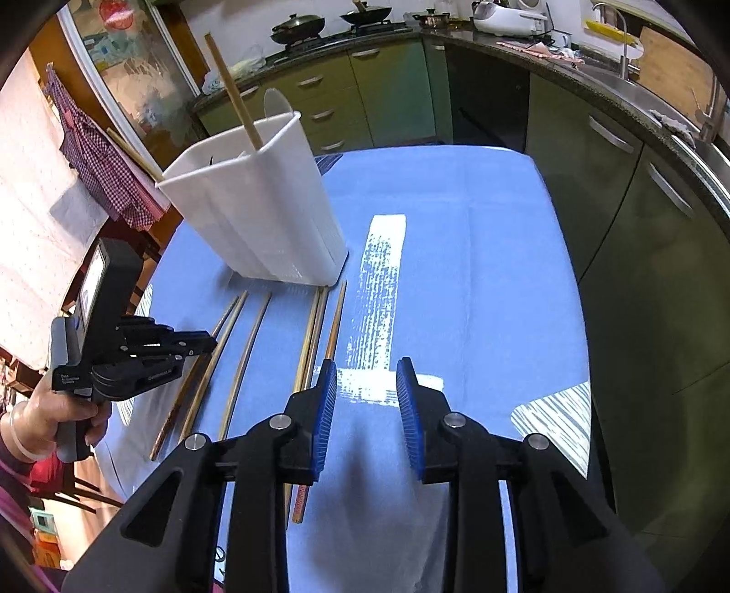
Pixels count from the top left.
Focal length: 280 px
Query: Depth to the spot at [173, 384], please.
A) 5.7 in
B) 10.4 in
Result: B
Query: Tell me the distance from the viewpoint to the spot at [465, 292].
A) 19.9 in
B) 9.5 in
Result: B
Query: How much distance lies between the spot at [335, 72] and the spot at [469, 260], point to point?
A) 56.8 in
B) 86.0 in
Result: A
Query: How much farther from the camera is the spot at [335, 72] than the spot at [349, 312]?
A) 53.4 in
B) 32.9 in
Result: B
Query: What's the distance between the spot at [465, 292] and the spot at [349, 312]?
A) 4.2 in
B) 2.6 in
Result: A
